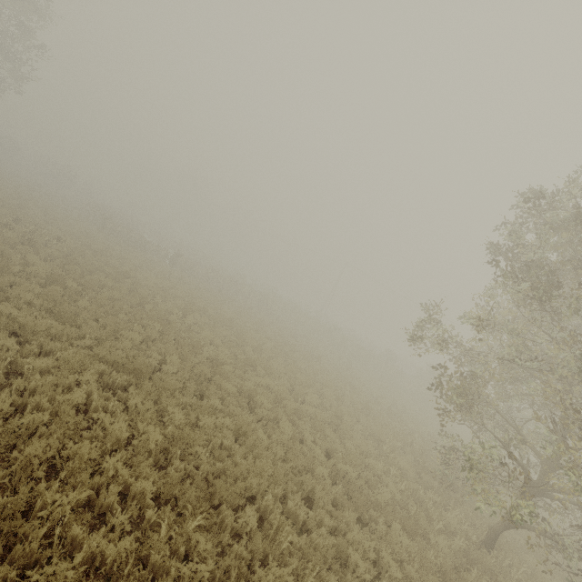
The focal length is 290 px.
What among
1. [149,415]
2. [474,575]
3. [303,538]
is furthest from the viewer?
[474,575]

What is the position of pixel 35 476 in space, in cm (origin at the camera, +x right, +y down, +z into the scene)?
(-396, 286, 450)

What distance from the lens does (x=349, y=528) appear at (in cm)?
701

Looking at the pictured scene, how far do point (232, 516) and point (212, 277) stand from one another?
2797cm

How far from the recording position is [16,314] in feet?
26.4

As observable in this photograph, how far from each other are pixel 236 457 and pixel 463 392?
6800 millimetres

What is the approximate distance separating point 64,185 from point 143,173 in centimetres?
3408

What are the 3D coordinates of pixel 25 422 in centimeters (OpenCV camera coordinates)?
(-468, 232, 513)

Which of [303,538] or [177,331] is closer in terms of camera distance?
[303,538]

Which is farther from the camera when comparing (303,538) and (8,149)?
(8,149)

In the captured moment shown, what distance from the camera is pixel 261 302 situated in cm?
3359

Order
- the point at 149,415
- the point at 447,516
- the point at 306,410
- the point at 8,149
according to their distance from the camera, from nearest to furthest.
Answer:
the point at 149,415 → the point at 447,516 → the point at 306,410 → the point at 8,149

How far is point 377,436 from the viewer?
522 inches

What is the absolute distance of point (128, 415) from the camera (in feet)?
22.6

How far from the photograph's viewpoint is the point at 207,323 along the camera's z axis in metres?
17.1

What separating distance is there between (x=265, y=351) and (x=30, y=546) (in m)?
12.9

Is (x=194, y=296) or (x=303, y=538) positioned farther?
(x=194, y=296)

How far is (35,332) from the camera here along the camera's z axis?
7785mm

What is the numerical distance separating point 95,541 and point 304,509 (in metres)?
4.23

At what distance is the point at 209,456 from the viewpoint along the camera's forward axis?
7.32 metres

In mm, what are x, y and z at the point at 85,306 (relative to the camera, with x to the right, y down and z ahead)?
(-7360, 569, 10398)

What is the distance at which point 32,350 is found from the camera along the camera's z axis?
7.35 meters
